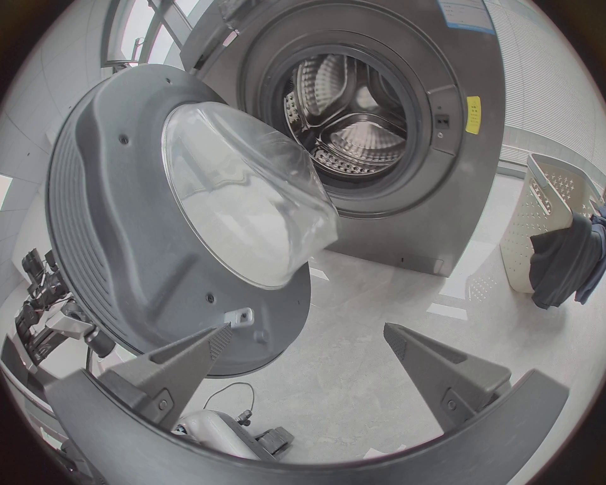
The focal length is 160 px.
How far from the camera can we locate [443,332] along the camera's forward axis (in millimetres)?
340

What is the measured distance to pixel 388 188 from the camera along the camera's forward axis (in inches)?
11.22

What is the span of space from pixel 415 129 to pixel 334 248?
481 mm

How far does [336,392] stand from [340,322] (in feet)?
0.708

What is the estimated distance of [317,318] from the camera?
53.9 centimetres

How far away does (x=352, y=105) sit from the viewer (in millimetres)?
414

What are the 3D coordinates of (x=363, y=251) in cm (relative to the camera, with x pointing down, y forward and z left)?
(3.2, 53.2, -20.0)

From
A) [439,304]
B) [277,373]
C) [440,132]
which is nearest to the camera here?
[440,132]

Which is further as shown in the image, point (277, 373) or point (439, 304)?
point (277, 373)

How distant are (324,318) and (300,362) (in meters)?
0.165

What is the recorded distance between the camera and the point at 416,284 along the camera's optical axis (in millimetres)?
462

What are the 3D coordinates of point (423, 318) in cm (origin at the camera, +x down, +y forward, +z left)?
(22.4, 39.3, -35.4)

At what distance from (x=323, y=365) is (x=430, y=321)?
0.344 meters

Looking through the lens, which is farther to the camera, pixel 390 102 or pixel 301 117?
pixel 301 117

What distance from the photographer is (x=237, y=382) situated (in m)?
0.477

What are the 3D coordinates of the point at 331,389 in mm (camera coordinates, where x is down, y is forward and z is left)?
(426, 375, -80)

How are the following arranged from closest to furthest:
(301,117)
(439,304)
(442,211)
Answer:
(442,211) → (439,304) → (301,117)

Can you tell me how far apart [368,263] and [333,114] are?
55.2 centimetres

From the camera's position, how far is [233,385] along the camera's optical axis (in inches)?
18.63

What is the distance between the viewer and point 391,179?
0.272 metres

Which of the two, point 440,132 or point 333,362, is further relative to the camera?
point 333,362

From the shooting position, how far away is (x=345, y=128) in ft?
1.611

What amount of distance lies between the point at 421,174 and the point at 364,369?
501mm
